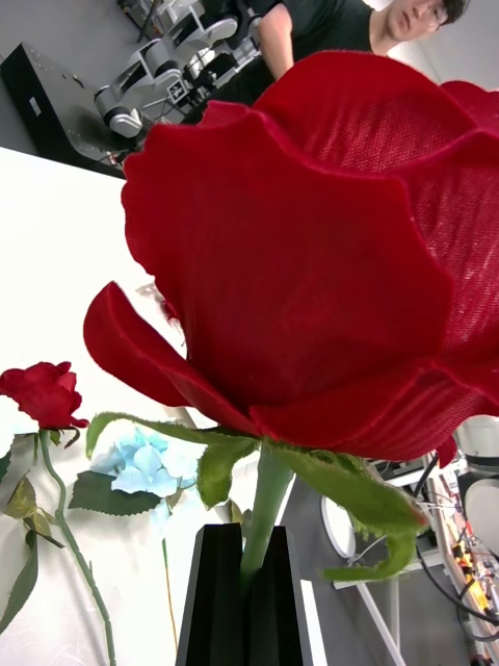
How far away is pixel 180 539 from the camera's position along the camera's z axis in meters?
0.510

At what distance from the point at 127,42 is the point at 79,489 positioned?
15.670 feet

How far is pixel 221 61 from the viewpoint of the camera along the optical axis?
1.929 m

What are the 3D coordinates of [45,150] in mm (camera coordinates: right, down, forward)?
(-957, -868, 1914)

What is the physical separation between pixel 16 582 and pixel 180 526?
224mm

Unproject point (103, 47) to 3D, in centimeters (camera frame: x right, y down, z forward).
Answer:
(-118.3, -235.5, 331.7)

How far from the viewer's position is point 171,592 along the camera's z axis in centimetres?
46.0

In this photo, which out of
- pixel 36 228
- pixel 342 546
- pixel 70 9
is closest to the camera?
pixel 36 228

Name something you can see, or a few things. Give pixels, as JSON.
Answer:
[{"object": "bloom", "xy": [312, 249]}]

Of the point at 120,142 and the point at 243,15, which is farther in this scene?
the point at 120,142

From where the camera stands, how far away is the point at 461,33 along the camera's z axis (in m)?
3.612

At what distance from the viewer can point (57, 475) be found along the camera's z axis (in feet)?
1.326

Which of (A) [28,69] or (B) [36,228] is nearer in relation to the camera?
(B) [36,228]

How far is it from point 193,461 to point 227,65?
2.062m

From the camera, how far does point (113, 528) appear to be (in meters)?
0.433

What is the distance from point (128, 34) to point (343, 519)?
192.75 inches

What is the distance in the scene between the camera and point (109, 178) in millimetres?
777

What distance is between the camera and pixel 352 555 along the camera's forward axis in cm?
271.6
